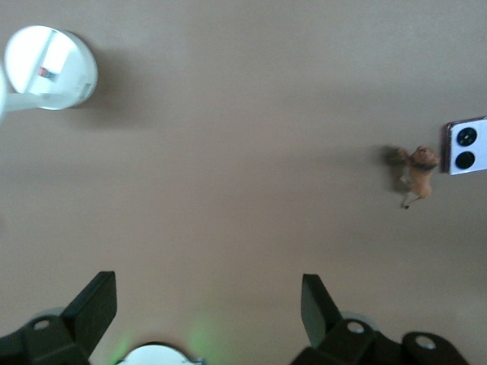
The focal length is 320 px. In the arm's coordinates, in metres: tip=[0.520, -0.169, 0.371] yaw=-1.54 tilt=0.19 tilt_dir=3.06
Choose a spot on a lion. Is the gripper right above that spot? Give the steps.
Lion: at (418, 173)
Going straight down, the gripper lands at: (227, 149)
Error right in the image ≈ 0.298 m
Error up in the image ≈ -0.035 m
Image right, in the arm's axes = (cos(yaw), sin(yaw)) = (cos(-1.54), sin(-1.54)) = (0.031, -1.000)
Image up, in the arm's axes = (-sin(yaw), cos(yaw)) = (1.000, 0.031)
Move = error right * image right + error up * image up = 0.298 * (0.031, -1.000) + (-0.035) * (1.000, 0.031) = (-0.026, -0.299) m
New position = tip + move = (0.520, -0.169) + (-0.026, -0.299) = (0.494, -0.468) m
Distance to move = sqrt((-0.026)^2 + (-0.299)^2) = 0.300 m
Lined up (within 0.02 m)? 0.300 >= 0.02, so no
